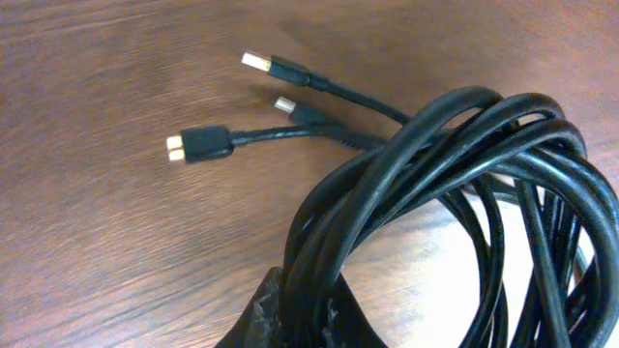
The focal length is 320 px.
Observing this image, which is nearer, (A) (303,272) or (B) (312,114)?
(A) (303,272)

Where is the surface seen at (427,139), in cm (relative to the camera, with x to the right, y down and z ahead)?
(2.9, -0.9, 7.8)

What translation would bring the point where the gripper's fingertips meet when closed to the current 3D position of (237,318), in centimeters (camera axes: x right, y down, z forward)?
(-4.0, 4.6, 7.9)

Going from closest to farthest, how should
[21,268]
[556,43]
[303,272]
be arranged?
[303,272], [21,268], [556,43]

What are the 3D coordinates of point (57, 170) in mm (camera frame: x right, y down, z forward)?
(-133, -2, 163)

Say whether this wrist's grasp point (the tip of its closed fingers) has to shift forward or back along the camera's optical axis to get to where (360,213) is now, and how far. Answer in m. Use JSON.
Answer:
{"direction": "back", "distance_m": 0.020}

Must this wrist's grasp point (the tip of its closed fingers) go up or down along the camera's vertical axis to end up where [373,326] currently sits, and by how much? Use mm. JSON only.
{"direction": "down", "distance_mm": 56}

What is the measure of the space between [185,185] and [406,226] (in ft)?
0.424

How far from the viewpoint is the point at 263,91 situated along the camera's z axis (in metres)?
0.177

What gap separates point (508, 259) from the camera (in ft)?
0.642

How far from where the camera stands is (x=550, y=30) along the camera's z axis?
201mm

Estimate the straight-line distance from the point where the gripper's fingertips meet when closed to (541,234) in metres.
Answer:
0.082

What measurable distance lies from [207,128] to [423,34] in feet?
0.458

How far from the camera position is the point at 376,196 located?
0.247 feet

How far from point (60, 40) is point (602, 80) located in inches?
12.88

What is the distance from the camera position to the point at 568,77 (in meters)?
0.202

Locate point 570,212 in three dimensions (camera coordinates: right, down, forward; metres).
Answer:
(0.086, 0.012, 0.103)

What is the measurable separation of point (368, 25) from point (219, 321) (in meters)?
0.190

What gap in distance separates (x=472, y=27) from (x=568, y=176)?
0.140m

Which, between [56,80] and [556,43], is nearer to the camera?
[56,80]

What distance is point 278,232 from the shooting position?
0.581 feet

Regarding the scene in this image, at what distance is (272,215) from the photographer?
17.7 centimetres

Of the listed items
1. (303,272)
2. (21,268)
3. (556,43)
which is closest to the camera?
(303,272)

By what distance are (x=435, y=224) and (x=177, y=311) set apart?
0.156m

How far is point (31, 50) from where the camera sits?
0.532 feet

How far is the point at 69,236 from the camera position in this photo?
0.163 meters
